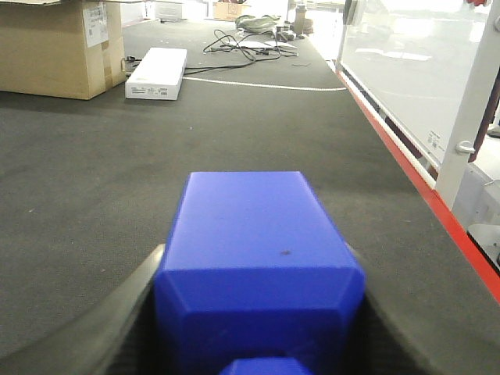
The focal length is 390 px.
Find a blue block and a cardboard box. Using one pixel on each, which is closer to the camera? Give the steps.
Blue block: at (259, 277), depth ~ 8.2 cm
Cardboard box: at (61, 48), depth ~ 97.1 cm
Comparison: 8.2 < 97.1
Answer: blue block
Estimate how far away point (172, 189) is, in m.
0.640
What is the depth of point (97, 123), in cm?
89.0
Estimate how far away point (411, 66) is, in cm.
90.9
